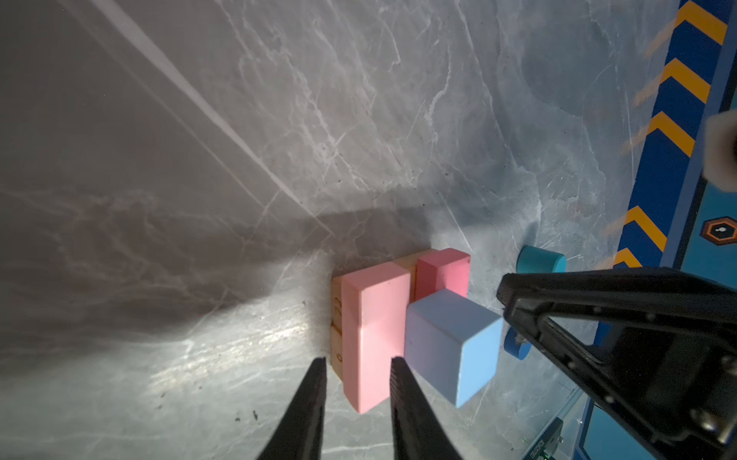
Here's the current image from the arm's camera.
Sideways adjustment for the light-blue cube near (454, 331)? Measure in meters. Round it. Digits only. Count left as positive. -0.04
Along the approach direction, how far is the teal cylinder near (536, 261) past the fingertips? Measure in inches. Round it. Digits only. 5
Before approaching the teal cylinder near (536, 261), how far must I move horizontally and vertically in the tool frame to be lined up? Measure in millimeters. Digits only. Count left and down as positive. -165, 46
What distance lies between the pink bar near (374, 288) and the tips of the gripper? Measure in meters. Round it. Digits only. 0.03
